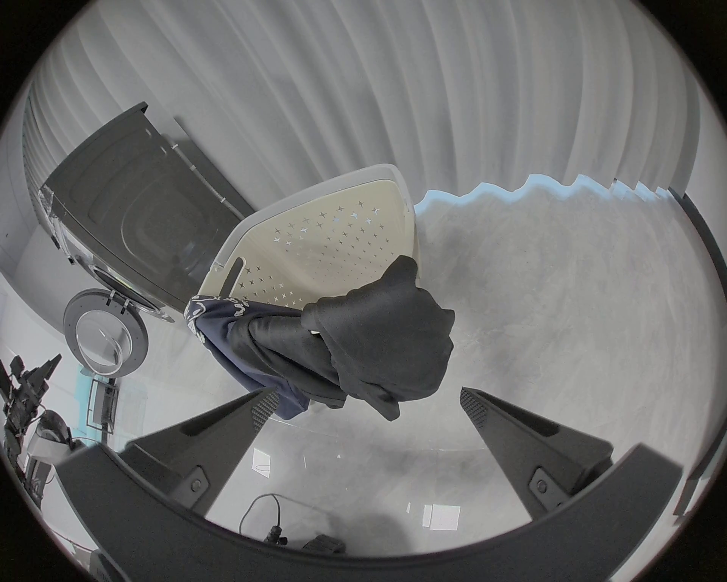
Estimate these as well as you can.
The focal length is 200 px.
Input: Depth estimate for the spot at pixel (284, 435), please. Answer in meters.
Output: Looks like 0.450 m.
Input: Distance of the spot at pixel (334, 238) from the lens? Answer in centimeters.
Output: Roughly 41.2 cm from the viewpoint.
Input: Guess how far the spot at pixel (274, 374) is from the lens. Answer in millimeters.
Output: It's 265 mm away.
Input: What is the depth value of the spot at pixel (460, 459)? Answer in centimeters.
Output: 29.5 cm.
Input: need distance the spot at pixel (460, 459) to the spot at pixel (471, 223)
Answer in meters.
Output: Somewhere around 0.656 m.
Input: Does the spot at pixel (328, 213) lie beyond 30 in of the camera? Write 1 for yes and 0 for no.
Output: 0
